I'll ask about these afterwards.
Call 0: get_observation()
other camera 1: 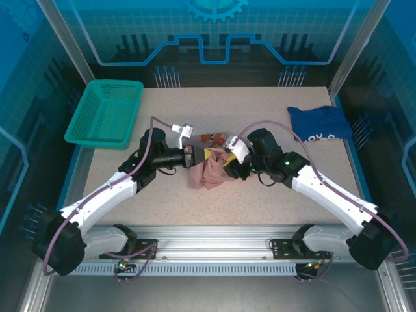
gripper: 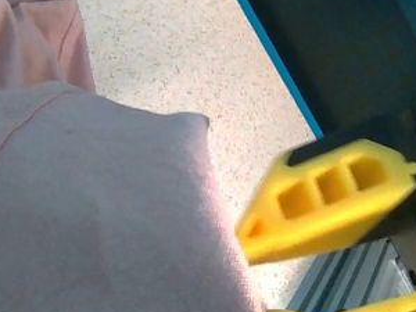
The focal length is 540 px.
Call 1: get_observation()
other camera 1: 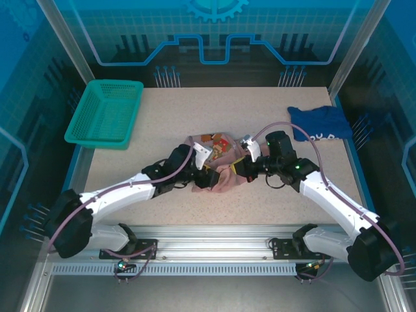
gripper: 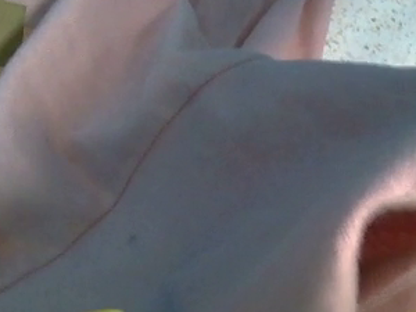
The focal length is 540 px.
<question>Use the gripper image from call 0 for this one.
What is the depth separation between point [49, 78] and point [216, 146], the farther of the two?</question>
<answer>Around 6.7 inches, I think.</answer>
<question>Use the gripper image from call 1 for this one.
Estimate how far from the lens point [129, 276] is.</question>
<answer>I'd estimate 6.3 inches.</answer>
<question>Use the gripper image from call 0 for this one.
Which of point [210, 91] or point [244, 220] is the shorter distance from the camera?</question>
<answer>I'd say point [244, 220].</answer>
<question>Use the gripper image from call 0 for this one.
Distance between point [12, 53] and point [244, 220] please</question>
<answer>About 9.1 inches.</answer>
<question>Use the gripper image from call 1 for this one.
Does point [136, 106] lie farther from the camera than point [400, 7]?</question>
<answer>No</answer>
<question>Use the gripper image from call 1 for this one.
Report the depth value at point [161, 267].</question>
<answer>Its depth is about 6.3 inches.</answer>
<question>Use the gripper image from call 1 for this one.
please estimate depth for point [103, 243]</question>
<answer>The camera is 6.6 inches from point [103, 243].</answer>
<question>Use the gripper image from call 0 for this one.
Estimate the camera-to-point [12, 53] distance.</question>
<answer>13.3 inches.</answer>
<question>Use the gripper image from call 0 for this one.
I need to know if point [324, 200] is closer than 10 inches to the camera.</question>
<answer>Yes</answer>
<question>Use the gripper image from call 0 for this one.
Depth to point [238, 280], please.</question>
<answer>3.5 inches from the camera.</answer>
